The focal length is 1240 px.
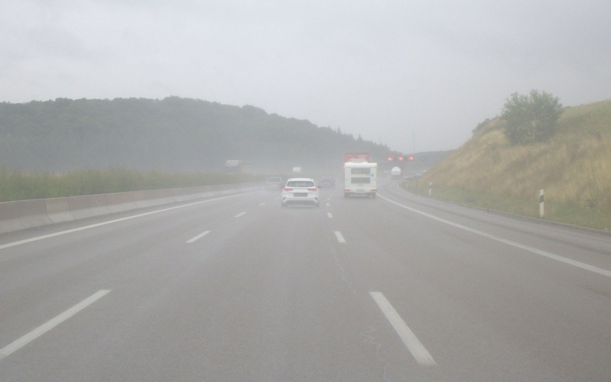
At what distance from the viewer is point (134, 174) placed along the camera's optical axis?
184ft

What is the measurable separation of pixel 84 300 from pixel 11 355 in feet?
14.9

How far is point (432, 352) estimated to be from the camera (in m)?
10.7

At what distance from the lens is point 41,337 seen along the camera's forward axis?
11.6 meters

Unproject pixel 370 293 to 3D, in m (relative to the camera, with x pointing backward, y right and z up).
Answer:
(-16.07, 0.85, -1.32)

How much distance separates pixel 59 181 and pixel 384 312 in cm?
2765

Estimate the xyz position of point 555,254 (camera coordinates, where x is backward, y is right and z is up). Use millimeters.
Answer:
(-24224, 4894, -1236)

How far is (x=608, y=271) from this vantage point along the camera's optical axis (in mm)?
19999

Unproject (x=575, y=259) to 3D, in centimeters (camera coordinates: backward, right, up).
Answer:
(-2292, 500, -126)

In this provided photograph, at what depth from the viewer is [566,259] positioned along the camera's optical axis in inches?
905

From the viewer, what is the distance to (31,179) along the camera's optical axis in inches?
1460

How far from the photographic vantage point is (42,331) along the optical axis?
12.0 metres

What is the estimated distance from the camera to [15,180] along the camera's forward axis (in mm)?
34905

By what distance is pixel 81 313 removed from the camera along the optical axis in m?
13.3
